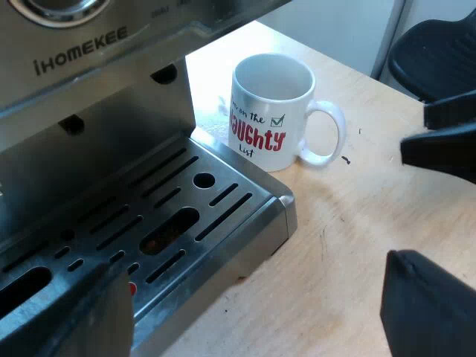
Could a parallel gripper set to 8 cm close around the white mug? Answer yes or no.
No

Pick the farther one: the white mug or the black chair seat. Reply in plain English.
Measured from the camera, the farther of the white mug and the black chair seat is the black chair seat.

